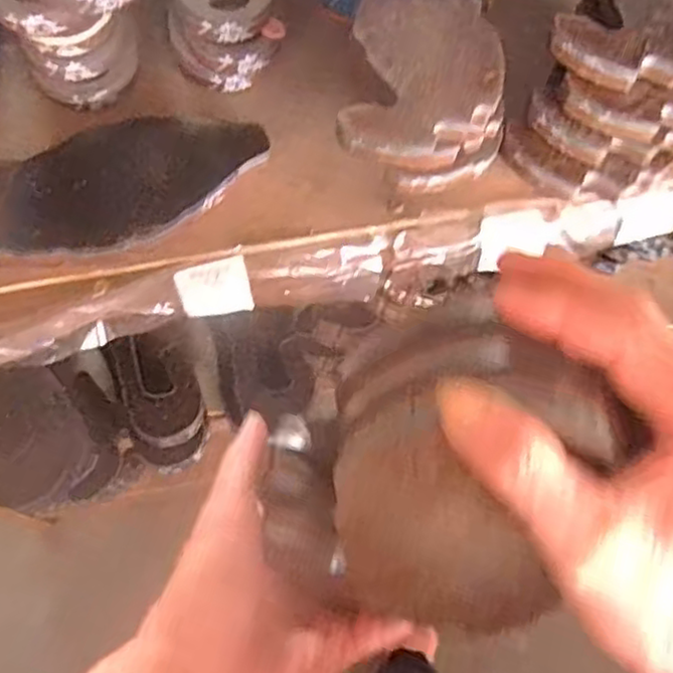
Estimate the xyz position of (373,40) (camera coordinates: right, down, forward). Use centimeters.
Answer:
(2.6, -20.5, 47.2)

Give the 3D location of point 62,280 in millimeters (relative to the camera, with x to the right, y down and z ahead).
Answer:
(-189, -39, 470)

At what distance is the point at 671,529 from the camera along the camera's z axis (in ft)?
0.749

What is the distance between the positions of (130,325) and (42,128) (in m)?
0.173

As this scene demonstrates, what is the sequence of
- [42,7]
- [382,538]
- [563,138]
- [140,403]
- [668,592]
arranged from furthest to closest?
[140,403] → [563,138] → [42,7] → [382,538] → [668,592]

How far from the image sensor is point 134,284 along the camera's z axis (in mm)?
493

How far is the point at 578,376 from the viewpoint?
0.260 m

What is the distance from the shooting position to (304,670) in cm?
31.4

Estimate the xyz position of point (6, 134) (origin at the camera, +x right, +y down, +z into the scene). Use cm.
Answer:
(-25.8, -15.8, 52.0)

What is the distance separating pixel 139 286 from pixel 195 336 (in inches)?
11.81

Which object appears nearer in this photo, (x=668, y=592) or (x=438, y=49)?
(x=668, y=592)

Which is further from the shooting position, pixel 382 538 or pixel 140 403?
pixel 140 403

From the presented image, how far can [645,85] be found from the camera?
0.499 metres

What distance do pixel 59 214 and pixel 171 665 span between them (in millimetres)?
315

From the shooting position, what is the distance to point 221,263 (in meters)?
0.494

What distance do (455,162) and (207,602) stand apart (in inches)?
13.07

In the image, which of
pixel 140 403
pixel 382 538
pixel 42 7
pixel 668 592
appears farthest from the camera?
pixel 140 403

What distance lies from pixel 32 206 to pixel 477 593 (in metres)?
0.371

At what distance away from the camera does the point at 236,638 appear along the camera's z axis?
29.6 cm

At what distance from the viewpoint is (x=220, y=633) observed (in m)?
0.295

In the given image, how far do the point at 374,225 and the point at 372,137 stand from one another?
0.287 ft

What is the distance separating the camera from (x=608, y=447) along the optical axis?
23.7cm
